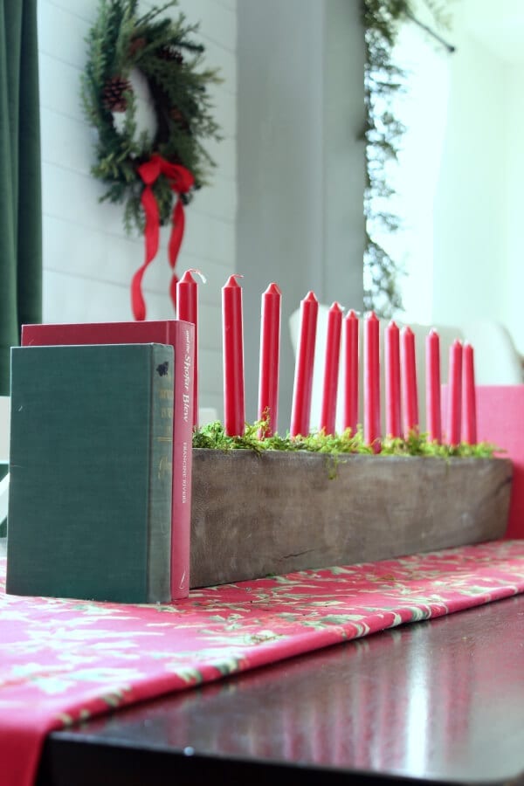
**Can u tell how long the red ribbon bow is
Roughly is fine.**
That's around 0.4 m.

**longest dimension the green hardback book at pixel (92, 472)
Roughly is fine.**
close to 0.2 m

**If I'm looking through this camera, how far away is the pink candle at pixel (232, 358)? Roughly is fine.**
Close to 1.4 m.

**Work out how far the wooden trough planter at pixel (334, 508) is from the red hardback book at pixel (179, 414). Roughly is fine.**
0.3 m

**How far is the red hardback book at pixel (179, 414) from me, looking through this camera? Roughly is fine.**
It's about 1.3 m away.

